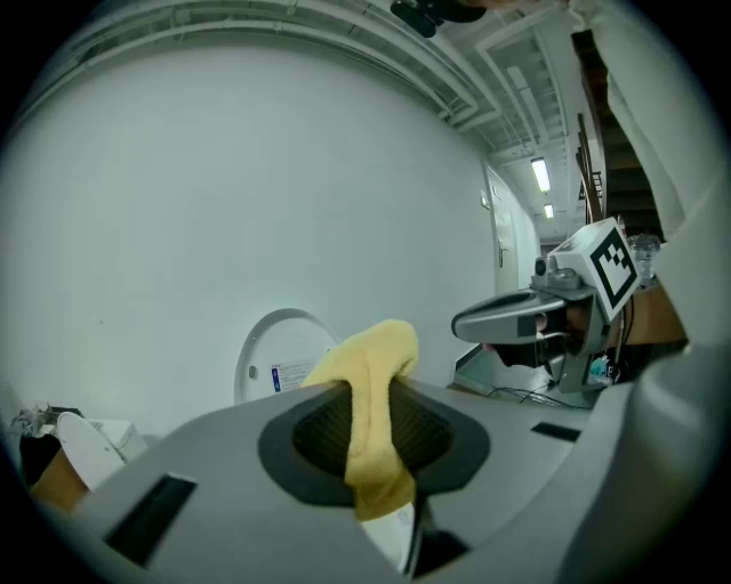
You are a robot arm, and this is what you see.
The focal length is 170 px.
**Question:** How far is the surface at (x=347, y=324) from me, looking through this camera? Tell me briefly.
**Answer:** It's roughly 26.8 inches from the lens.

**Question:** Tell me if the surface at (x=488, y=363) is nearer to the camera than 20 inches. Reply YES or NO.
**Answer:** NO

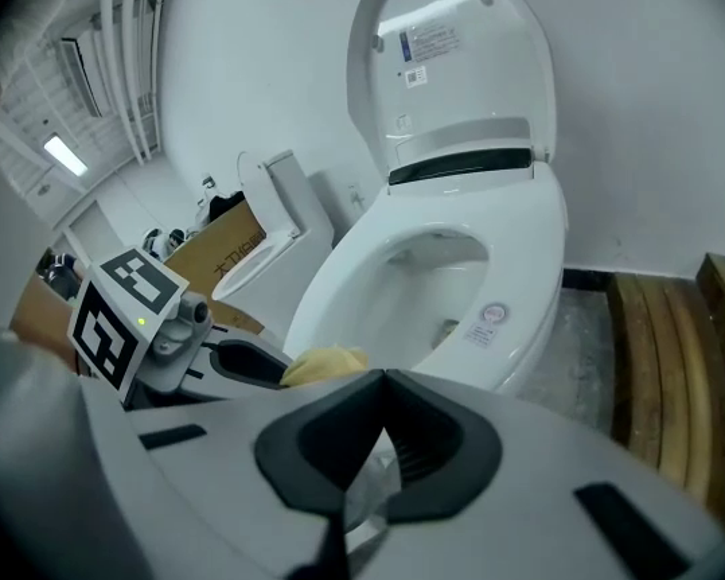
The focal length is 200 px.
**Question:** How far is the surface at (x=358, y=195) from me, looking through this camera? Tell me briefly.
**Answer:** It's roughly 31.6 inches from the lens.

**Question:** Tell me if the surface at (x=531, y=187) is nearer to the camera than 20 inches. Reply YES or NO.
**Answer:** YES

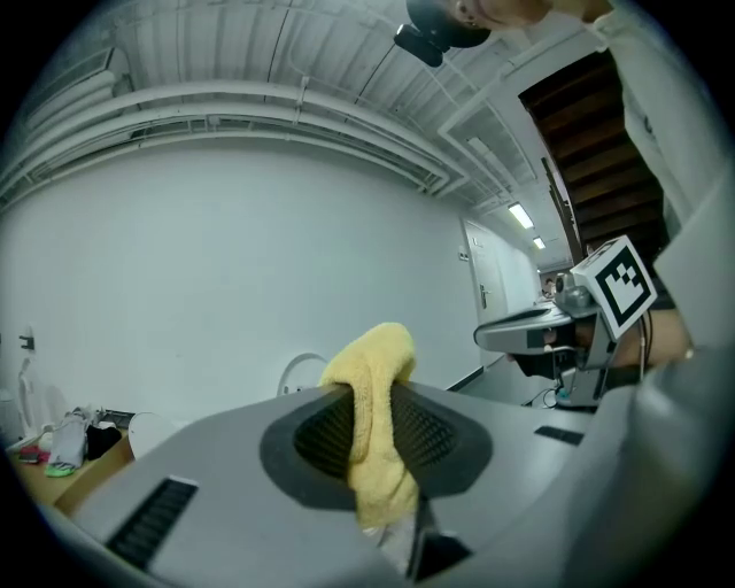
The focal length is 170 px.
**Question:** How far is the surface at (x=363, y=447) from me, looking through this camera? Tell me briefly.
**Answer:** It's roughly 3.7 inches from the lens.

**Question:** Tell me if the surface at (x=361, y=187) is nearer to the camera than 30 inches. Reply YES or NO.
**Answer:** NO

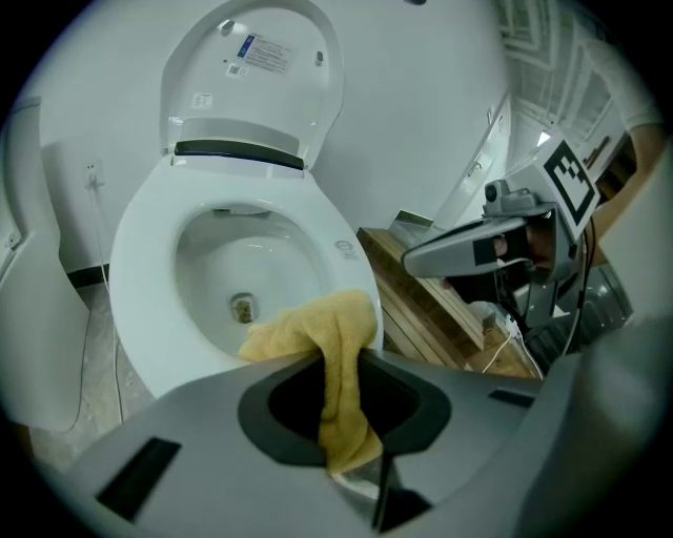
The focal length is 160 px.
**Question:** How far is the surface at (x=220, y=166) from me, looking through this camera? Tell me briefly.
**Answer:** It's roughly 9.5 inches from the lens.

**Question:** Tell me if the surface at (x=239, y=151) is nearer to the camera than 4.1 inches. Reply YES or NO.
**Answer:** NO

